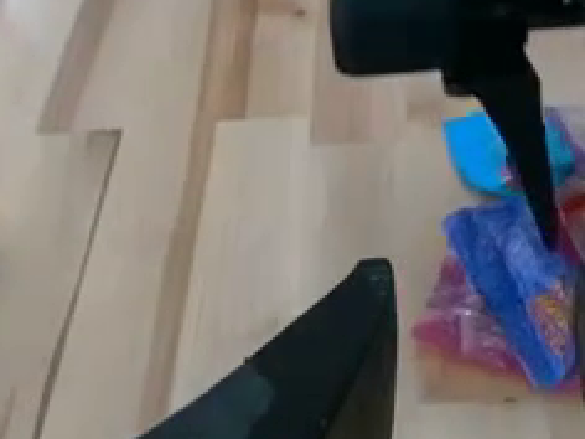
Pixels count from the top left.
Q1. how far is the surface at 442,50 from the surface at 405,107 in real life
Use cm.
A1. 13.0

Q2. Assess if the surface at 335,187 is at a larger distance from the camera than the surface at 425,31.
A2. Yes

Q3. In three-dimensional space, how far apart are the surface at 335,187 and the surface at 8,6? Use cm.
A3. 23.4

Q4. Find the depth of the surface at 8,6. Use cm.
A4. 45.8

Q5. Estimate depth: the surface at 442,50. Use cm.
A5. 23.1

Q6. Need to know if the surface at 484,345 is further from the camera than the surface at 135,184.
A6. No

Q7. Distance of the surface at 484,345 relative to the surface at 425,31? Use cm.
A7. 11.7

Q8. What is the depth value of the surface at 405,107? Use cm.
A8. 36.1

